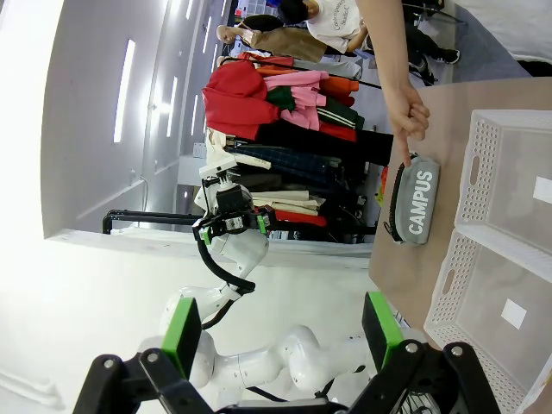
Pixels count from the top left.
Between point (85, 84) and point (262, 28), what's closest to the camera? Point (85, 84)
How far does the camera sit from point (379, 109)? Approx. 2.52 m
please estimate depth for point (195, 266) Approx. 1.78 m
What distance is there between point (84, 339) and point (262, 28)? Approx. 3.08 m
Quick one: depth of point (140, 310)? Approx. 1.79 m
Point (84, 339) — depth? Approx. 1.76 m
